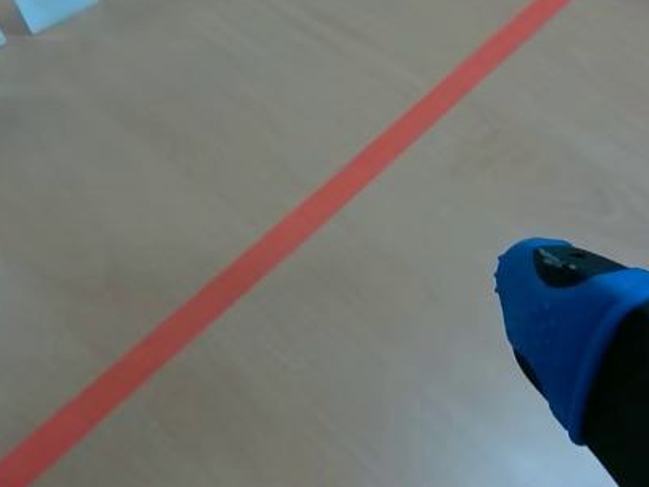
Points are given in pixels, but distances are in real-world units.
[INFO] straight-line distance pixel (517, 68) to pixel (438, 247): 16.3 cm
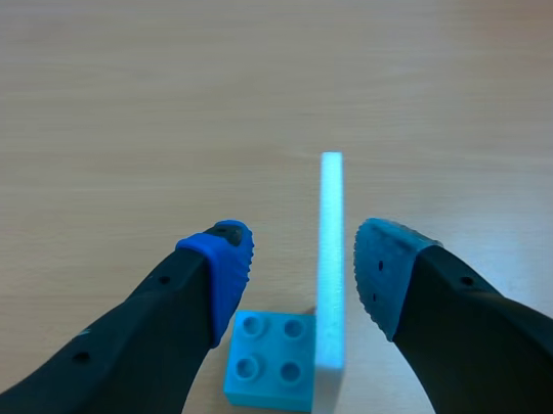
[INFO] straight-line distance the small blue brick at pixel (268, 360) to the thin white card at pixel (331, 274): 7.2 cm
